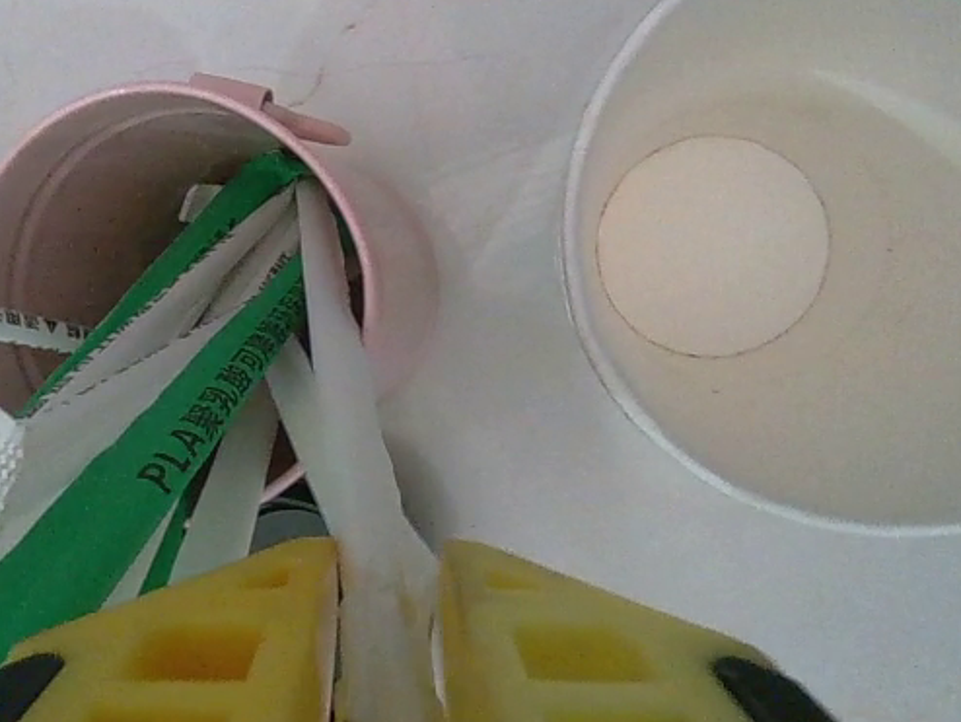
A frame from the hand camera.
Operator: If I nudge the paper cup near <784, 218> closer to the pink cup near <76, 213>, which way does it travel in the photo, left or right?
Robot: left
Operator: Would the claim 'the paper cup near <784, 218> sits to the left of the pink cup near <76, 213> from the camera's view' be a mistake?
Robot: yes
